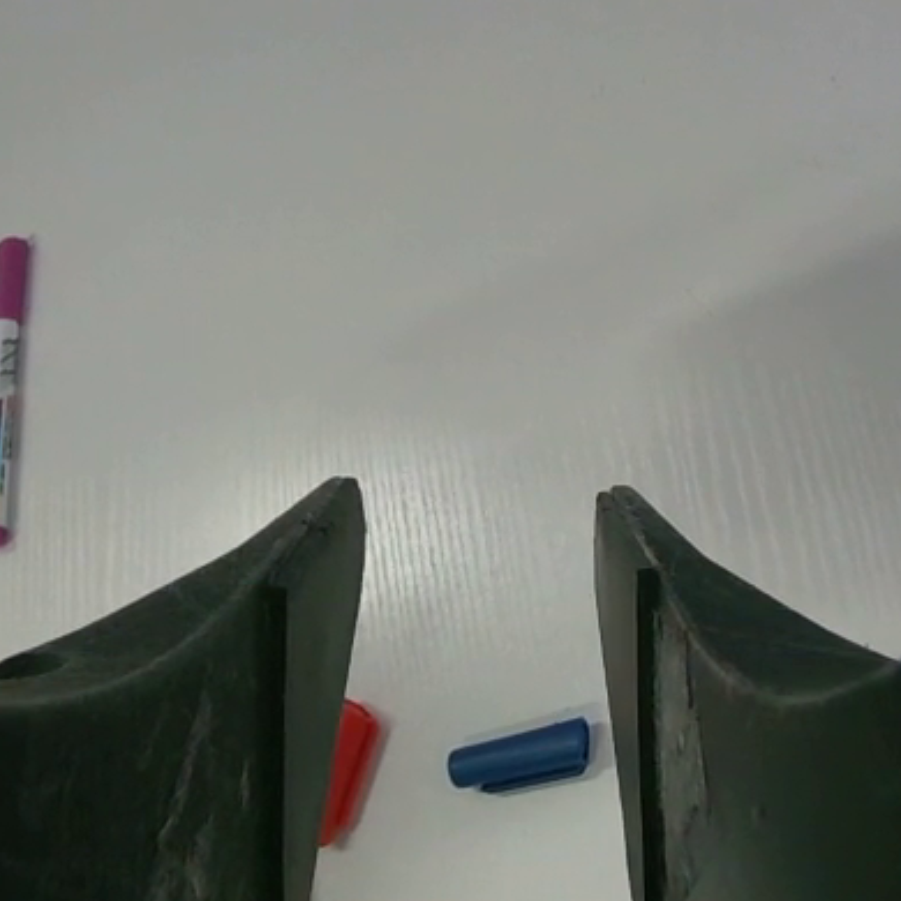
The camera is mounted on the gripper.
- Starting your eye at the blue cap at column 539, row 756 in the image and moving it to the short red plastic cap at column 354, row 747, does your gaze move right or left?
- left
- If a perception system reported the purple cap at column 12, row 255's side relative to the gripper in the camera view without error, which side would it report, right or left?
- left
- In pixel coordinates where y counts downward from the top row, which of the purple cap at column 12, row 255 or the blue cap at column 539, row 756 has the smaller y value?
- the purple cap
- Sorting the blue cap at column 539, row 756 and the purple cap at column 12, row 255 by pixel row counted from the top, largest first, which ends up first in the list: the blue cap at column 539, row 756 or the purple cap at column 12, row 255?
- the blue cap
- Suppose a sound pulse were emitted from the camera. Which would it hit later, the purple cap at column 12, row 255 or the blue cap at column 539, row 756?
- the purple cap
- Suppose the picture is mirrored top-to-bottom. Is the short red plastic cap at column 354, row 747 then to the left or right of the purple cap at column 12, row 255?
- right
